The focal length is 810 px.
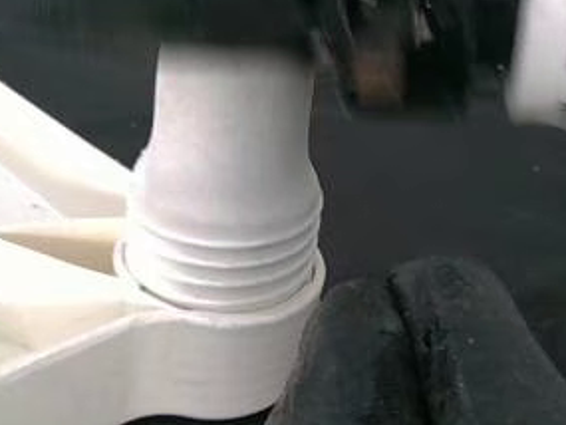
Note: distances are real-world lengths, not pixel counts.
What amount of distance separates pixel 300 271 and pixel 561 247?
0.198 m

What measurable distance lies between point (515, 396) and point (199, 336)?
177 millimetres

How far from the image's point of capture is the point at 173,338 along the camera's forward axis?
23.4 cm

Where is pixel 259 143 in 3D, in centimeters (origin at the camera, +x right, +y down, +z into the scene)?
(-0.6, -1.7, 20.9)

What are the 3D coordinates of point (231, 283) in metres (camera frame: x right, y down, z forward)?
(-0.015, 0.021, 0.233)

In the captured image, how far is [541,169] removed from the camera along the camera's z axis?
0.464m

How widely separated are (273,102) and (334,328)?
0.127 meters

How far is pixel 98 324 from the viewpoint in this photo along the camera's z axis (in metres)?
0.232

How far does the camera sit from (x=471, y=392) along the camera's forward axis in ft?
0.218

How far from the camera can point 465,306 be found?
80 mm

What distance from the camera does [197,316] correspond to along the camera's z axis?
0.236 meters

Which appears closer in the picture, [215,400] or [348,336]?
[348,336]

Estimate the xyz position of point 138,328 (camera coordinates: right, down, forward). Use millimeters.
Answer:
(-41, 33, 230)

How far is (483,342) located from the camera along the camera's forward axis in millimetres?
73

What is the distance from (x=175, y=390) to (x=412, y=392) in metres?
0.178

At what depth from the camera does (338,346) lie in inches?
2.99

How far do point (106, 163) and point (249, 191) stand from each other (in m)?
0.088

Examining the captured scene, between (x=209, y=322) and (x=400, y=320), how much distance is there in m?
0.161

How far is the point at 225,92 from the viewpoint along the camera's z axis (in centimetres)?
19.6

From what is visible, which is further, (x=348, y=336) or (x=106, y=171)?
(x=106, y=171)
